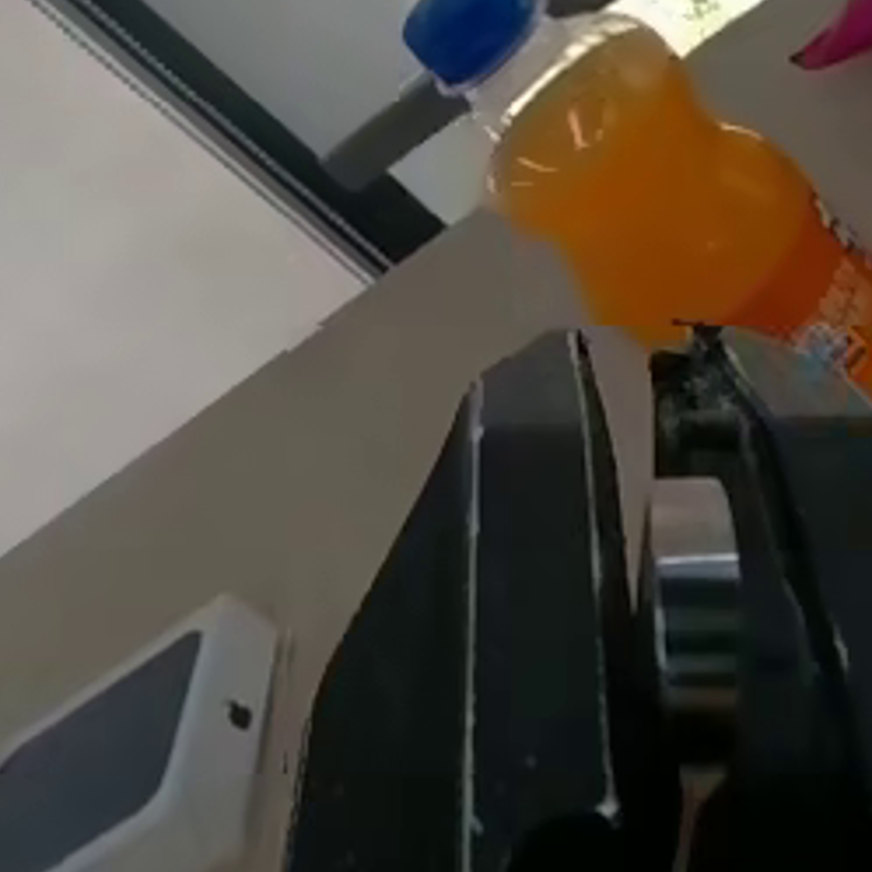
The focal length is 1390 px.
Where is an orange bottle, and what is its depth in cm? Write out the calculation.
Pixel: (677, 215)
Endpoints: (588, 299), (744, 129)
Span in the image = sqrt((744 - 588)^2 + (299 - 129)^2) = 231 px
True span: about 5.5 cm
Depth = focal length * true span / span in the image = 1390 * 5.5 / 231 = 33.1 cm
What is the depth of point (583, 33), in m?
0.319
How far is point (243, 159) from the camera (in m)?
0.804
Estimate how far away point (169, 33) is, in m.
0.786
